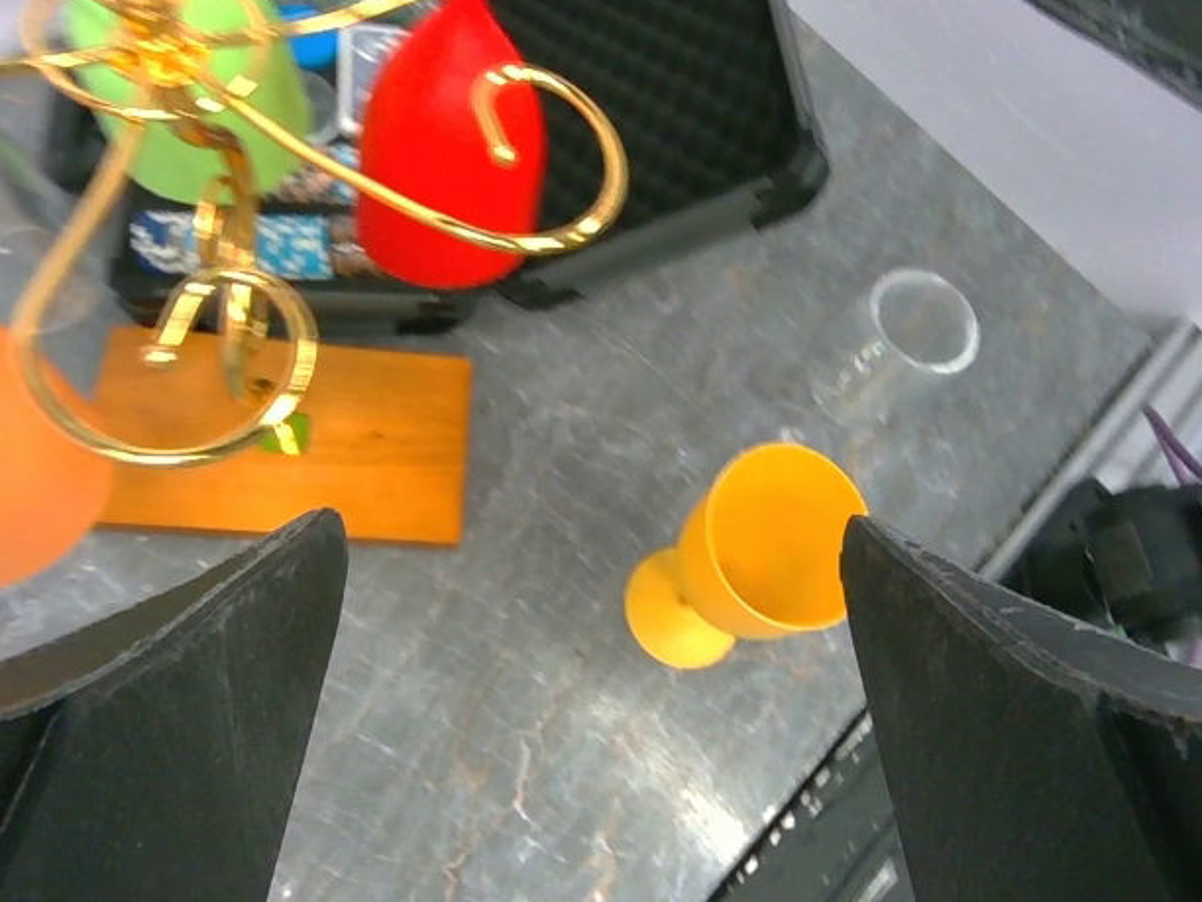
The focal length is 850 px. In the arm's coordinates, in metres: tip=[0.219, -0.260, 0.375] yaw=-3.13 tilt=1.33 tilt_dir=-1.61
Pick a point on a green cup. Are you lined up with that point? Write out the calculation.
Green cup: pixel (173, 169)
Where the gripper would land if lowered vertically: (474, 738)
Error right in the picture ≈ -0.148 m
Error up in the picture ≈ 0.203 m
Picture right, in the arm's axes = (cos(yaw), sin(yaw)) = (cos(-3.13), sin(-3.13)) = (-1.000, -0.012)
Picture up, in the arm's axes = (-sin(yaw), cos(yaw)) = (0.012, -1.000)
Move = error right · picture right + error up · picture up = -0.148 · (-1.000, -0.012) + 0.203 · (0.012, -1.000) = (0.150, -0.201) m
New position = tip + move = (0.219, -0.260) + (0.150, -0.201) = (0.369, -0.461) m
Distance to move = √(0.150² + (-0.201)²) = 0.251 m
Lined up (within 0.02 m)? 0.251 ≥ 0.02, so no
